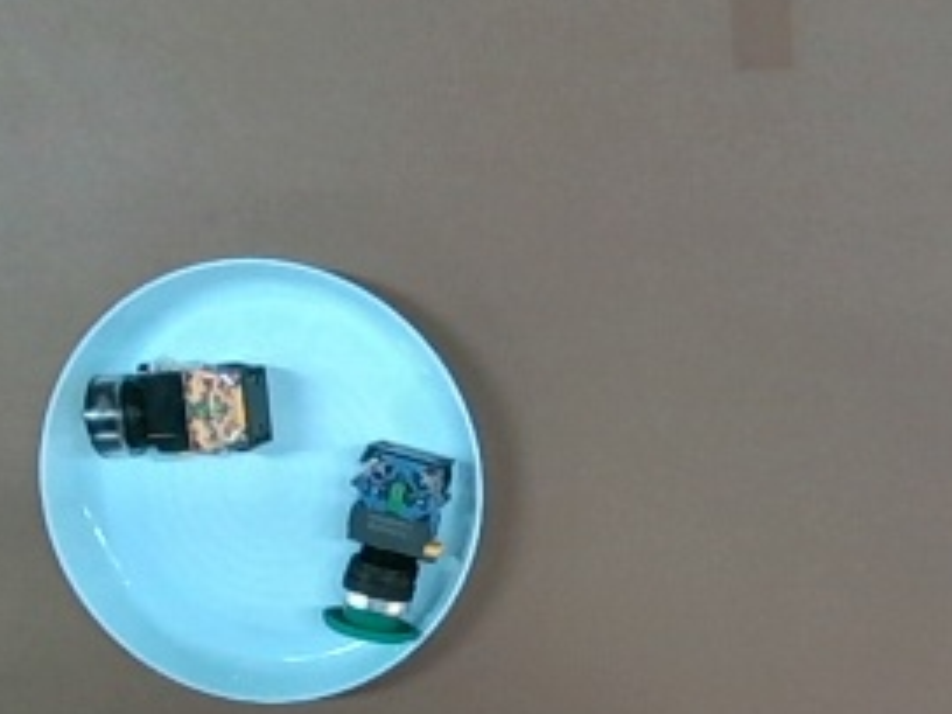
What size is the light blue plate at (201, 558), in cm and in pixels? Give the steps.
True span ~ 18.4 cm
Edge pixels: (260, 260), (260, 701)
Span in pixels = 701 - 260 = 441 px
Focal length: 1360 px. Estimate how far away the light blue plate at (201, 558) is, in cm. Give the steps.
Distance = focal length * true span / span in pixels = 1360 * 18.4 / 441 = 56.7 cm
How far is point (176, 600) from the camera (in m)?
0.581
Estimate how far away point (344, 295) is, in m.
0.550
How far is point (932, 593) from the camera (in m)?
0.568
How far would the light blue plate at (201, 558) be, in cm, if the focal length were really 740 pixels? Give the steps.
Distance = focal length * true span / span in pixels = 740 * 18.4 / 441 = 30.9 cm
